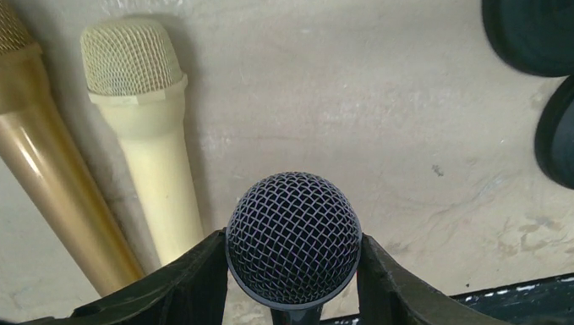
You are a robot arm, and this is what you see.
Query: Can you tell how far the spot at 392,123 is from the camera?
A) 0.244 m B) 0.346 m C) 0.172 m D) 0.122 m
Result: A
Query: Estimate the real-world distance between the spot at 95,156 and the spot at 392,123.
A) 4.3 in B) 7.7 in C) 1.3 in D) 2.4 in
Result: B
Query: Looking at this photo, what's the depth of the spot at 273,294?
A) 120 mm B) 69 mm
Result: A
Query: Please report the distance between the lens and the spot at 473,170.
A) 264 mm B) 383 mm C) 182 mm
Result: A
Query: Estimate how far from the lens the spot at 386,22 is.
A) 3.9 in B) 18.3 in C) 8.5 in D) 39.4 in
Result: C
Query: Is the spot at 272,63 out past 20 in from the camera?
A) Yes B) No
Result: B
